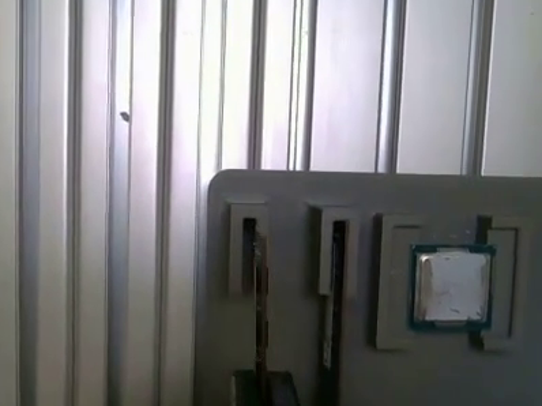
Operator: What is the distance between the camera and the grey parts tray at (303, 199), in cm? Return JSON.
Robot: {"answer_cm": 23.0}
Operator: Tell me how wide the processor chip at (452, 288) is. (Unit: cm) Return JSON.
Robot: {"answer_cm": 3.5}
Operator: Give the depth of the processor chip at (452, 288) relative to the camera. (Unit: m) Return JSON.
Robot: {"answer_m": 0.225}
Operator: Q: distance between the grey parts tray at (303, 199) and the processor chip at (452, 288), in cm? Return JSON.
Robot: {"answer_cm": 7.3}
